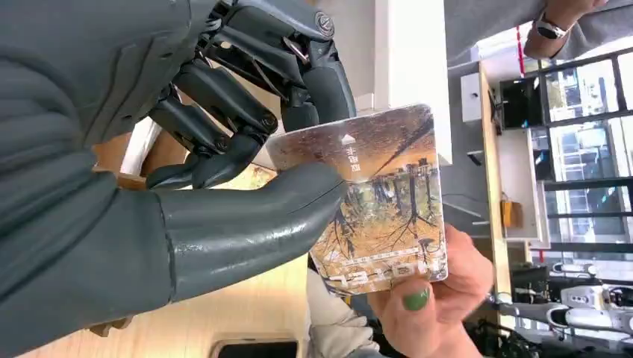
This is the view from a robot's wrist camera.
Input: For this image, determine the depth of point (x=348, y=321). Answer in millimetres. A rough figure will do.
Output: 825 millimeters
Input: Estimate depth: point (x=342, y=321). Answer in millimetres. A rough figure will do.
Output: 820 millimeters
Input: Distance of point (x=416, y=74) from the lens in millimetres? A rough figure will do.
Output: 359 millimeters
